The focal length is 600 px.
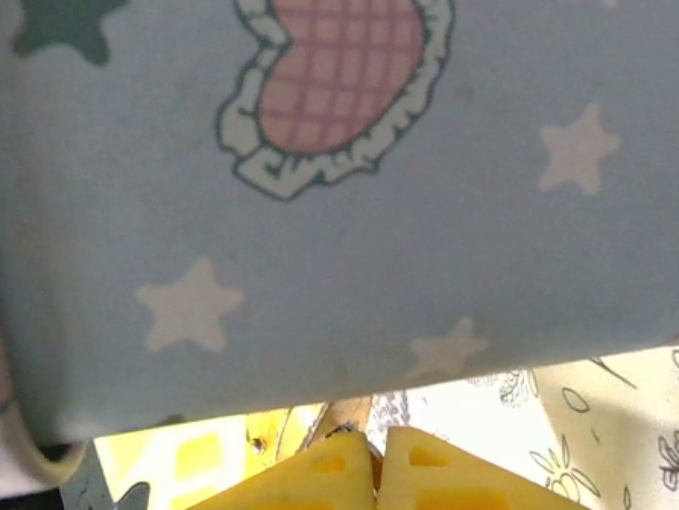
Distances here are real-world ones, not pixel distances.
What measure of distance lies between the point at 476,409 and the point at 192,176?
3.92 inches

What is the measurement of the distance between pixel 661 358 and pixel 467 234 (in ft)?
0.12

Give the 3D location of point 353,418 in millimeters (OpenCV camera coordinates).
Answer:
(3, 36, 130)

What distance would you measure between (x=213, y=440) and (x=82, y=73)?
8.3cm

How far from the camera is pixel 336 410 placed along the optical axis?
126 millimetres

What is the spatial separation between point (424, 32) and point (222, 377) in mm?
30

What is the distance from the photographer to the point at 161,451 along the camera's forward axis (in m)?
0.10

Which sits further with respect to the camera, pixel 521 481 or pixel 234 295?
pixel 521 481

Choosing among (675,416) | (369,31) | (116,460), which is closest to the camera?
(369,31)

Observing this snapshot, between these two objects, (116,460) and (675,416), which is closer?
(675,416)

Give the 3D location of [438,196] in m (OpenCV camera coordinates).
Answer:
(0.008, -0.004, 0.045)

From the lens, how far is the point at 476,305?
4.8 cm

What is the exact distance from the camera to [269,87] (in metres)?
0.04

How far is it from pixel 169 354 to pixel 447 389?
4.24 inches

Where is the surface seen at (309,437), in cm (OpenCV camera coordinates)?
(-0.6, 3.7, 12.1)

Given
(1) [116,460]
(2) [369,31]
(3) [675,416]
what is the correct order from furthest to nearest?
1. (1) [116,460]
2. (3) [675,416]
3. (2) [369,31]

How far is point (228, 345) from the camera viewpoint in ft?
0.15

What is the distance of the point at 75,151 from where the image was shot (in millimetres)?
42

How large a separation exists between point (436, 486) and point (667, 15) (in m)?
0.06

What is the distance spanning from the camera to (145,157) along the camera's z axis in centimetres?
4.2

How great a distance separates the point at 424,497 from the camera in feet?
0.23

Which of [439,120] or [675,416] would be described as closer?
[439,120]

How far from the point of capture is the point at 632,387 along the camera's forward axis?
0.07 m
